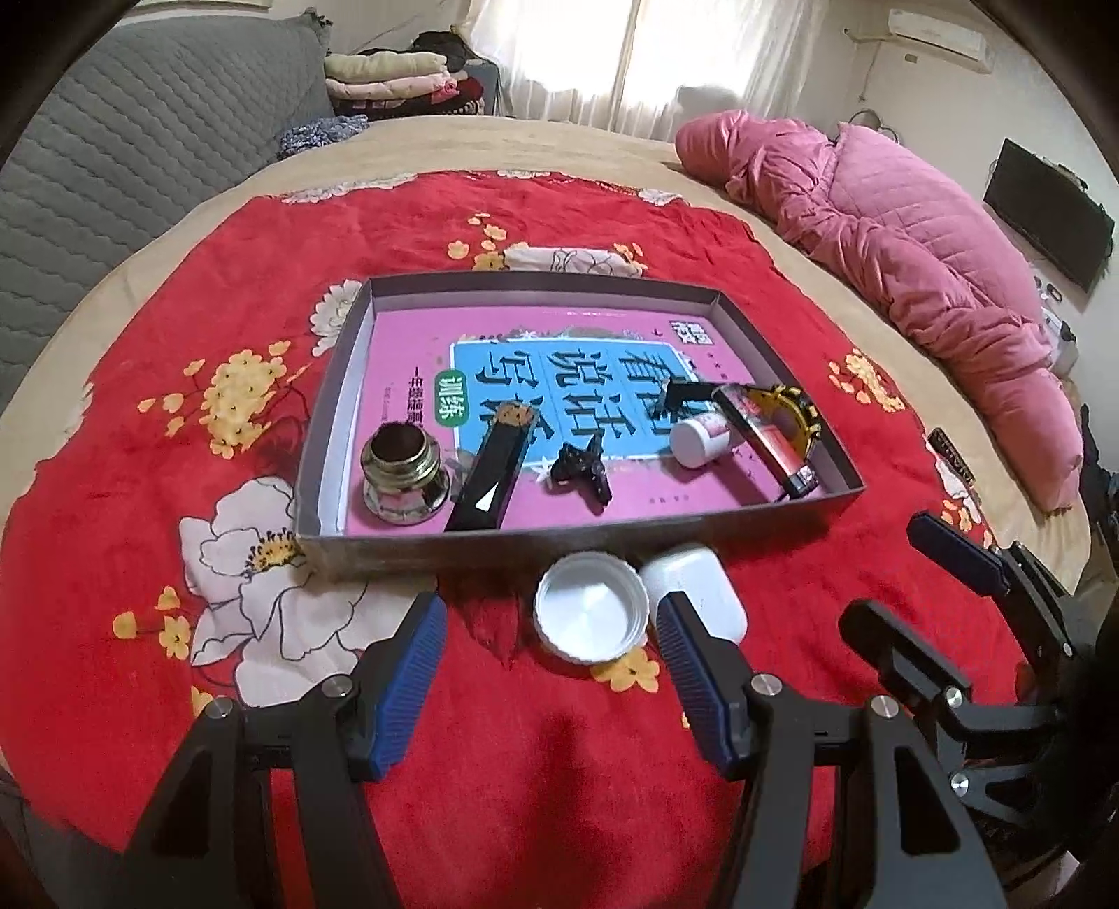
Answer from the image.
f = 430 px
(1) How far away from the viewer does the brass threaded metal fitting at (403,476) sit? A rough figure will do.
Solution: 18 centimeters
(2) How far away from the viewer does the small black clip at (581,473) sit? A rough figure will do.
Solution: 21 centimeters
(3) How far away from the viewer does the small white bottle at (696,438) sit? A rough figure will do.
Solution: 22 centimeters
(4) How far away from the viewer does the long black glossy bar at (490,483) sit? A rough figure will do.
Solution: 19 centimeters
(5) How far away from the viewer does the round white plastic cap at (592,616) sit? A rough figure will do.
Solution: 19 centimeters
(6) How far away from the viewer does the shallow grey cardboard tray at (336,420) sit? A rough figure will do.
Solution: 21 centimeters
